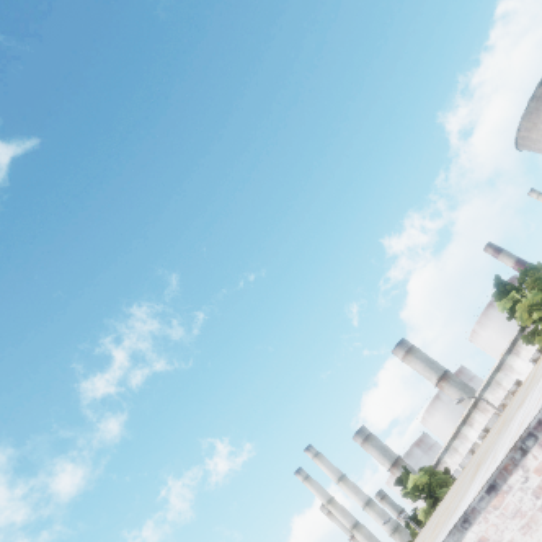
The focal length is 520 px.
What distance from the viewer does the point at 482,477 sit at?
8759 millimetres

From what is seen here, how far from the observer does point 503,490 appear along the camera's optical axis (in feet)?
26.0

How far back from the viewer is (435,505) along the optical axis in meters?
29.5

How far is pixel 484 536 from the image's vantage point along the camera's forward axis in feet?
27.5

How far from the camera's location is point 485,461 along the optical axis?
32.9ft

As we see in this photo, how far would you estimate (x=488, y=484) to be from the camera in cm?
808

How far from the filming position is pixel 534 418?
7002mm

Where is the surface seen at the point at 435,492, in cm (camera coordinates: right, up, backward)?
(1019, -1354, -3058)

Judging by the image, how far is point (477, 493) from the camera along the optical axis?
797 cm

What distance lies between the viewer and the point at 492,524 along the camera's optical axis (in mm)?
8216
